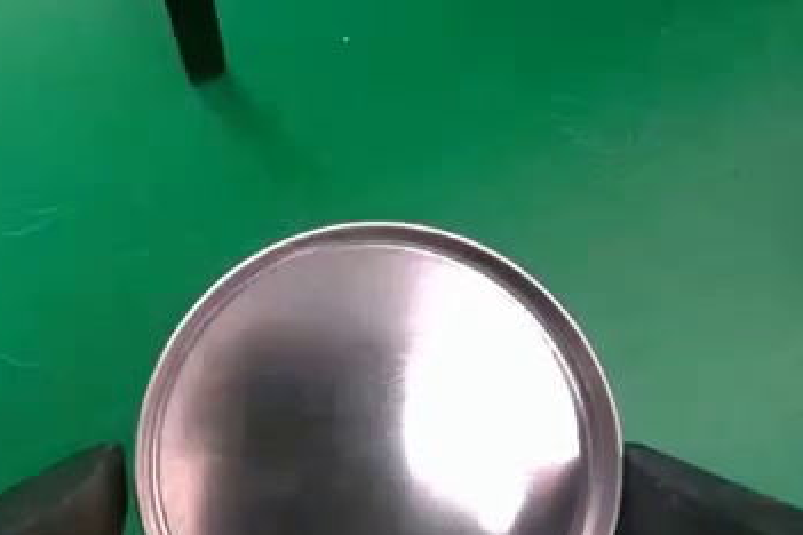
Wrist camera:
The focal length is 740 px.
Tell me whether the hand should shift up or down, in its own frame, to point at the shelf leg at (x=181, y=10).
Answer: Move up.
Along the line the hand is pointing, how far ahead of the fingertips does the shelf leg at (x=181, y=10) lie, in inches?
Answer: Close to 5 inches.
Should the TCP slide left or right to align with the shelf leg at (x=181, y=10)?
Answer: From what I can see, left.
